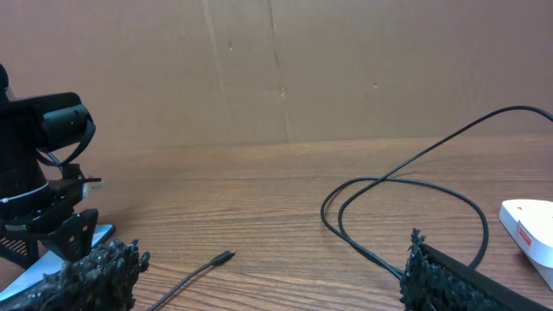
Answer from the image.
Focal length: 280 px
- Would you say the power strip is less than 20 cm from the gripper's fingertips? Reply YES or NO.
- NO
